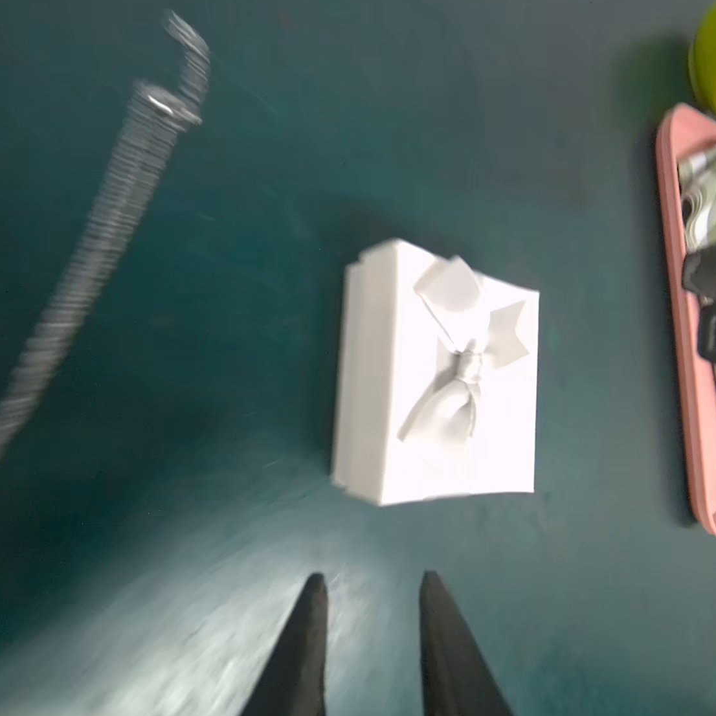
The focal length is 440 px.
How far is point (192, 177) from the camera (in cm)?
13.0
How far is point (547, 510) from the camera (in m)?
0.224
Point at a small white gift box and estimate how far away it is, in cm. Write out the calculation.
Pixel: (435, 428)
Opposite edges: (432, 497), (440, 258)
Apparent size = √((440 − 432)² + (497 − 258)²) = 239 px
Actual size ≈ 6.9 cm
Distance = focal length × actual size ÷ apparent size = 440 × 6.9 ÷ 239 = 12.7 cm
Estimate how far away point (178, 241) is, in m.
0.127
